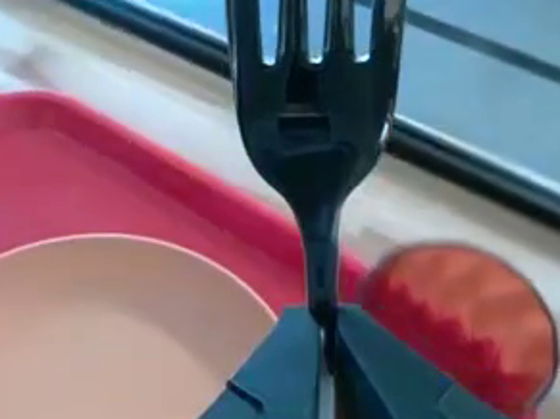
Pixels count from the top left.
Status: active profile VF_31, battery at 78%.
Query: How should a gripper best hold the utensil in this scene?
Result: By the handle, keeping clear of the tines.
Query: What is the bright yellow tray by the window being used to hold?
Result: The tray is pinkish-red, not yellow; a pale round dish sits on it.
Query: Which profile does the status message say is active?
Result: VF_31
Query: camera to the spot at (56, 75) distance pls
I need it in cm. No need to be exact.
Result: 52 centimeters
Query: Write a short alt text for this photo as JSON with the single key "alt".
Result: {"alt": "A dark fork held by a gripper above a tray with a pale round dish"}
